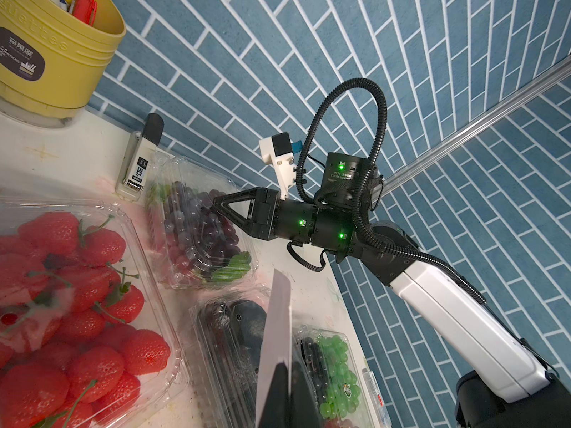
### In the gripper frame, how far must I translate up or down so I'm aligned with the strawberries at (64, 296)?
Down: 5.0 cm

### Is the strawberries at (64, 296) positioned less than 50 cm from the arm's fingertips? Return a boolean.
True

